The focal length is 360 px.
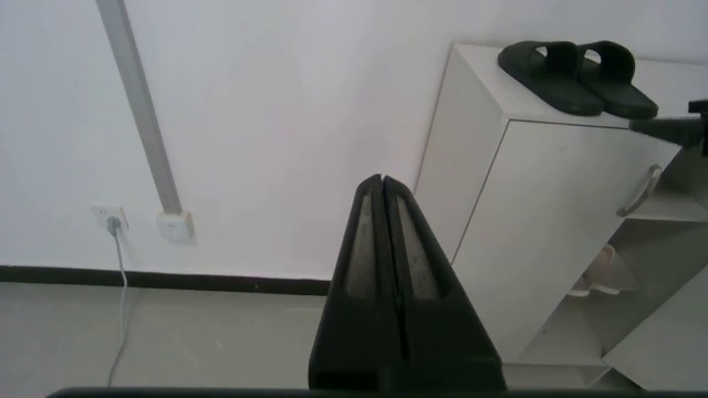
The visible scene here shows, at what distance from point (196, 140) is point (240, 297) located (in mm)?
423

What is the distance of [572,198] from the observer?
0.443m

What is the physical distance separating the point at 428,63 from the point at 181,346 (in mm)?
782

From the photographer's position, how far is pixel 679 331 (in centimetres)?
61.1

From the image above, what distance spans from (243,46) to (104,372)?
72.9 cm

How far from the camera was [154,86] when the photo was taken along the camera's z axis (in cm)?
59.4

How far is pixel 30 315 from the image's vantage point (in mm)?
816

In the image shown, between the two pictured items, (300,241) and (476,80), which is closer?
(476,80)

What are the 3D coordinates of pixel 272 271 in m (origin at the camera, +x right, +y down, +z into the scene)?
(-0.188, 0.167, 0.866)

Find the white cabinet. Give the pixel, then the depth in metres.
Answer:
(476, 132), 0.435 metres

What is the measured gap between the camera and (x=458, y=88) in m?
0.505

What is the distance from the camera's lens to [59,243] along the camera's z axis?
0.794 metres

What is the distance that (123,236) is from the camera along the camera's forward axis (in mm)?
785

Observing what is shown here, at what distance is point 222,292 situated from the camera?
89.5 centimetres

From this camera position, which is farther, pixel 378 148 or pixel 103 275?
pixel 103 275

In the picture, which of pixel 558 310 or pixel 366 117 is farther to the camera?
pixel 558 310

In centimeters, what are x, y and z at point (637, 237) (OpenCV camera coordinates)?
(55.7, 6.8, 68.3)

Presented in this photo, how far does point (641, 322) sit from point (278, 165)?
742 millimetres
